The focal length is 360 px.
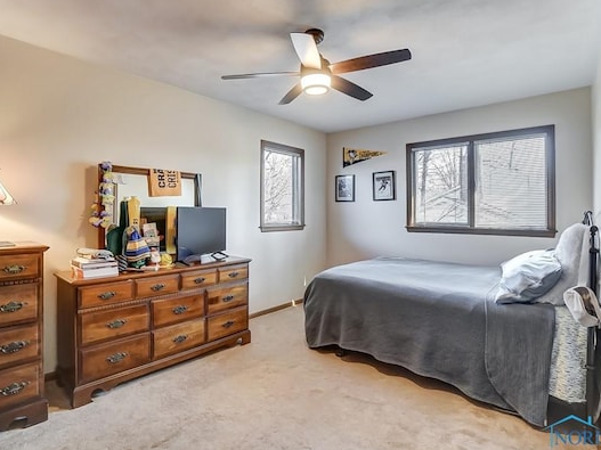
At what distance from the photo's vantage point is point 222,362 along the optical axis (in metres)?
3.10

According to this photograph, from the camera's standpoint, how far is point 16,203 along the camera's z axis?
2.59 metres

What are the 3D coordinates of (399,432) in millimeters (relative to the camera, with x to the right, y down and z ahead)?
(592, 1236, 2104)

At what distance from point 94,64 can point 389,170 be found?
140 inches

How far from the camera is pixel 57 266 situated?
2831mm

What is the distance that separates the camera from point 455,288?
2.75m

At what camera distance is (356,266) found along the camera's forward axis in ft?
12.5

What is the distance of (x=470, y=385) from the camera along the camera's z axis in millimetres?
2436

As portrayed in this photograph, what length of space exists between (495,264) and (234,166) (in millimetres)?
3210

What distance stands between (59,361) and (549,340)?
3471 millimetres

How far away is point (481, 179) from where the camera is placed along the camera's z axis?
165 inches

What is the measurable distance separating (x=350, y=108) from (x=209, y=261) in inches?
95.0

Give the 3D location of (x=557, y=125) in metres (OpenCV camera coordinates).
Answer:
(2.67, -1.03, 3.68)

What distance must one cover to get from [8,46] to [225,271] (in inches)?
91.7

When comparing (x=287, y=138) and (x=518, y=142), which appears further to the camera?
(x=287, y=138)

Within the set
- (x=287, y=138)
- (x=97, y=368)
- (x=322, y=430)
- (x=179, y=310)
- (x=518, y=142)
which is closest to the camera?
(x=322, y=430)

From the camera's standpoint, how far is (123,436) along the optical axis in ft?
6.85

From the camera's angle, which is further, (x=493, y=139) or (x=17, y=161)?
(x=493, y=139)

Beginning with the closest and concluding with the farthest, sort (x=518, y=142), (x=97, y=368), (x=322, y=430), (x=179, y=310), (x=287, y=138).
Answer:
(x=322, y=430) → (x=97, y=368) → (x=179, y=310) → (x=518, y=142) → (x=287, y=138)

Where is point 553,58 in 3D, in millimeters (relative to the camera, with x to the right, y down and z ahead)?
(2061, -1354, 2881)

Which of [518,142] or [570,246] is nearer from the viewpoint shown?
[570,246]

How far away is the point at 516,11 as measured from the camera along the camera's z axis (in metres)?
2.21

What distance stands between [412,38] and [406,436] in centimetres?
261
